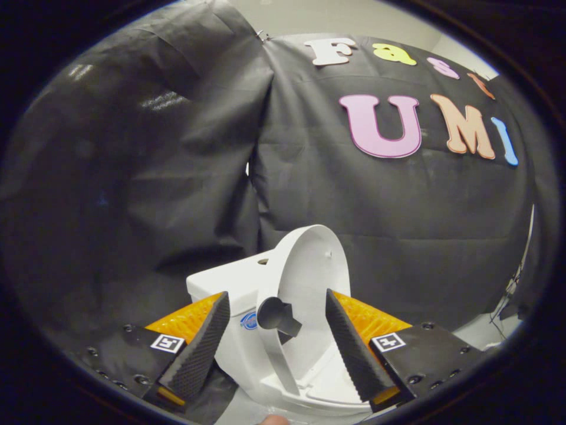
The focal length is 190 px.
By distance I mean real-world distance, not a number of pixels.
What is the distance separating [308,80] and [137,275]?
98.9 centimetres

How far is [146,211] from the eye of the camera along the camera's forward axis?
1.055ft

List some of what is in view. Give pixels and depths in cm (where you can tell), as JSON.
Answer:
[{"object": "grey knob", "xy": [273, 314]}, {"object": "small white toilet", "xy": [231, 283], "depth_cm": 26.1}]

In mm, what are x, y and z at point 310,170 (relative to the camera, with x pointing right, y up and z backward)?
(101, 177, -694)

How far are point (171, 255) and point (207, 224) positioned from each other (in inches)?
5.08

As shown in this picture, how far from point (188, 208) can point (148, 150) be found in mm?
182

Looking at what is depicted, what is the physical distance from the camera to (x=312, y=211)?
2.283ft

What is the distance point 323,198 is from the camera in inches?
26.78

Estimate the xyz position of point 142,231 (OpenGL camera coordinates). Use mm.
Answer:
(-279, -39, -310)

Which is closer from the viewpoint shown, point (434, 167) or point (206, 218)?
point (206, 218)

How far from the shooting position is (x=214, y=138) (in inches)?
19.39

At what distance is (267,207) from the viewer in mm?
717

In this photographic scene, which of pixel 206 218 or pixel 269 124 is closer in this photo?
pixel 206 218

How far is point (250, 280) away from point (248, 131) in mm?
564

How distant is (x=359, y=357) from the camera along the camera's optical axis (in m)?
0.060

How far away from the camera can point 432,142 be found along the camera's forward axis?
0.504 m

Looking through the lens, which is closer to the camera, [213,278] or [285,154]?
[213,278]

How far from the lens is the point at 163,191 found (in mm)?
361
